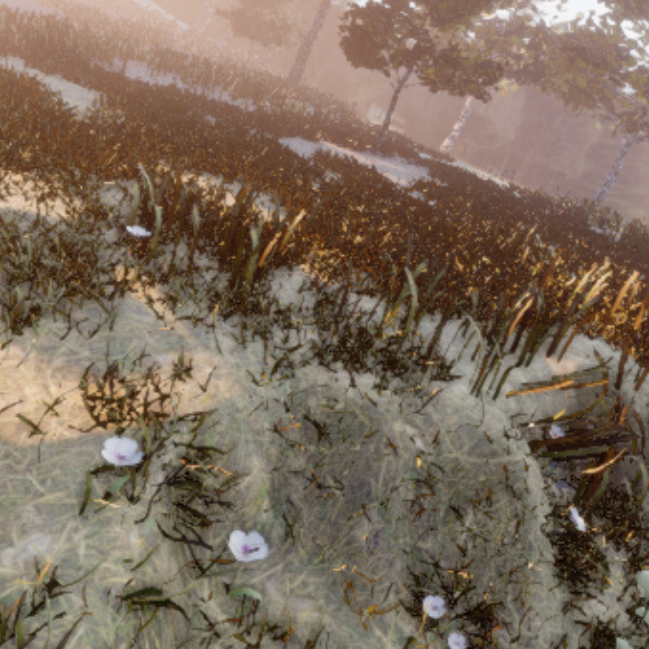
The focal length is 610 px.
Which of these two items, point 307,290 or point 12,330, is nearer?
point 12,330

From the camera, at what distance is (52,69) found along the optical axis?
1679 centimetres

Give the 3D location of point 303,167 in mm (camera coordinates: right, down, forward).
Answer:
(-552, -4115, 15406)

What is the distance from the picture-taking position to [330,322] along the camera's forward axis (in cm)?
721

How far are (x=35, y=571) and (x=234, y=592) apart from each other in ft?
6.48

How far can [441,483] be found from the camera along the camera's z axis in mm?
6479

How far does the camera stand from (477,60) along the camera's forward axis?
23.6 meters

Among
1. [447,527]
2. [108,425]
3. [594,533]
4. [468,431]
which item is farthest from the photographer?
[594,533]

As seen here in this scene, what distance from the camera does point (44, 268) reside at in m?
6.15

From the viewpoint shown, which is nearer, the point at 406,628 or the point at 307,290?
the point at 406,628

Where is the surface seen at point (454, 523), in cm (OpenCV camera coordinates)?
(127, 188, 644)

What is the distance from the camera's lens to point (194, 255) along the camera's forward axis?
7.77m

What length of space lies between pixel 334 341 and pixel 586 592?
11.3 ft

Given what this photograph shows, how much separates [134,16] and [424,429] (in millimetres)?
56479

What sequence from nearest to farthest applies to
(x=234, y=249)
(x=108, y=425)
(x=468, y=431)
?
(x=108, y=425) < (x=468, y=431) < (x=234, y=249)

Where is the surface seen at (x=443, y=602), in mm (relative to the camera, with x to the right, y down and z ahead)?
(964, 2205, 5492)

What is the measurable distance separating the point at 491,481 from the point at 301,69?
1497 inches

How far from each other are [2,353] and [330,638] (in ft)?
11.2

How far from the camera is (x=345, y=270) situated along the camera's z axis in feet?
31.4

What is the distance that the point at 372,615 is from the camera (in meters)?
5.51

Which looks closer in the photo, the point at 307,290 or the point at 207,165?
the point at 307,290

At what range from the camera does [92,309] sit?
20.0ft

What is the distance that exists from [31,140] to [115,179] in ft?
5.12
